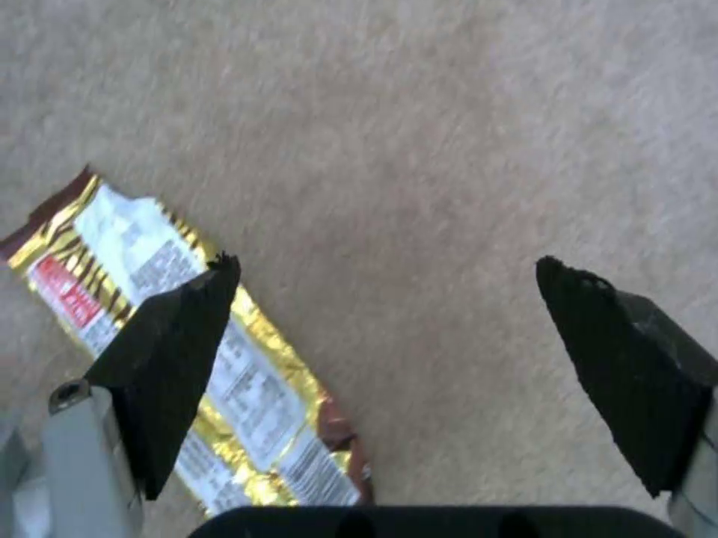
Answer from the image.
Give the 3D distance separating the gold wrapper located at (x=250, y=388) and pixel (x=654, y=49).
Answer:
12.5 inches
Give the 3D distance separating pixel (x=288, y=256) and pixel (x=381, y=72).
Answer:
4.1 inches
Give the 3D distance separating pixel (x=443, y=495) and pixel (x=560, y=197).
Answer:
6.2 inches
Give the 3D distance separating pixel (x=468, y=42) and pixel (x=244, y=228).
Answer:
6.6 inches
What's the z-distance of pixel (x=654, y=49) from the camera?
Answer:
10.1 inches
